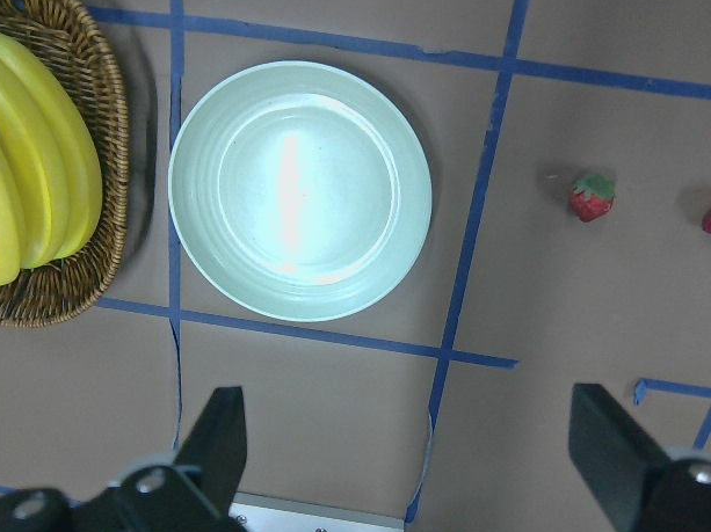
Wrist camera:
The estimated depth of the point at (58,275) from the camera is 45.5 centimeters.
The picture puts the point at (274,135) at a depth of 40.2 centimeters.
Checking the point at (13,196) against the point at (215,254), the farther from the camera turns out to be the point at (215,254).
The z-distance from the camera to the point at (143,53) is 39.9 centimeters.
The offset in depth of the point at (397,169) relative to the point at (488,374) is -6.9 centimeters.
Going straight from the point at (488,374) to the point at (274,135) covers 26.7 centimeters.
